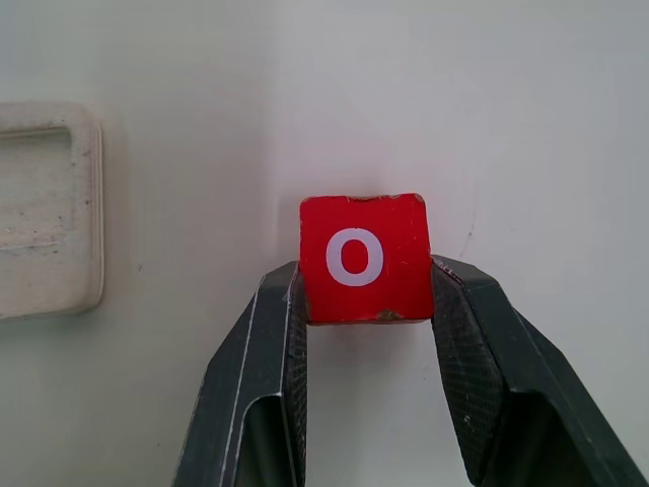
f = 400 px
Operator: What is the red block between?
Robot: The two gripper fingers
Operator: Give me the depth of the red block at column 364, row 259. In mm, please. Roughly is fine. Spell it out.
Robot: Ninety-six millimetres
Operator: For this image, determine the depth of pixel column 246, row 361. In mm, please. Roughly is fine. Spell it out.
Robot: Sixty-four millimetres
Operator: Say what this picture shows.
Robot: A gripper is holding a small red block with a white O-like character on it, over a pale surface.
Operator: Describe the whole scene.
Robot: Two dark gripper fingers hold a red block marked with a white ring-shaped character, like the letter O or a zero. Behind it is a plain, pale surface with a few small marks. At the left edge, part of an off-white object with rounded corners and a recessed middle is in view.
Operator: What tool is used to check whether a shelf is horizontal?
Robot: A spirit level
